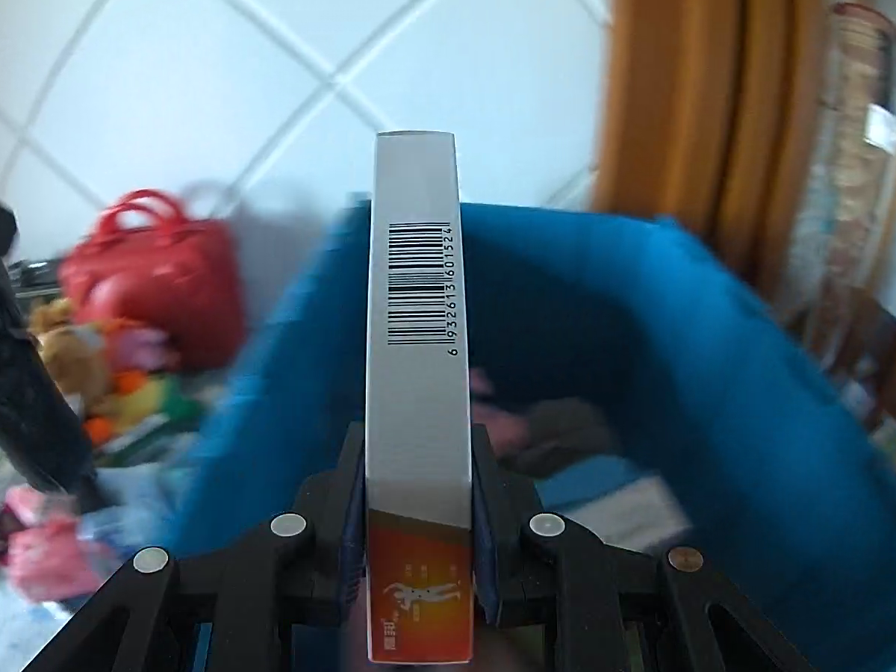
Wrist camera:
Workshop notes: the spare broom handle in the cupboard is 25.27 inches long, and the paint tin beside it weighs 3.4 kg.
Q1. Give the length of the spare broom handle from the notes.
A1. 25.27 inches

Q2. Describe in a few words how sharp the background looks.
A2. Blurry

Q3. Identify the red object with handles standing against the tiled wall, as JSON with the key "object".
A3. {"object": "bag"}

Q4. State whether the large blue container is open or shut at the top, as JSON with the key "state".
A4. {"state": "open"}

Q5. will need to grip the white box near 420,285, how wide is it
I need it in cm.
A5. 2.3 cm

